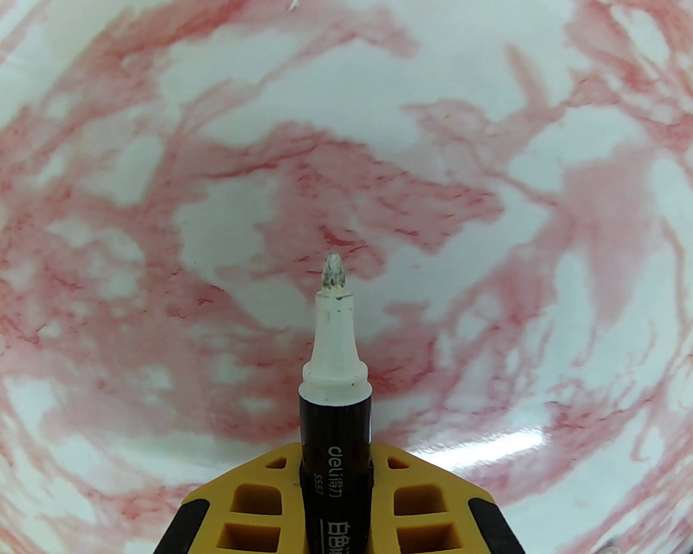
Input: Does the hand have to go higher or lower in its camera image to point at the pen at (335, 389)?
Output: up
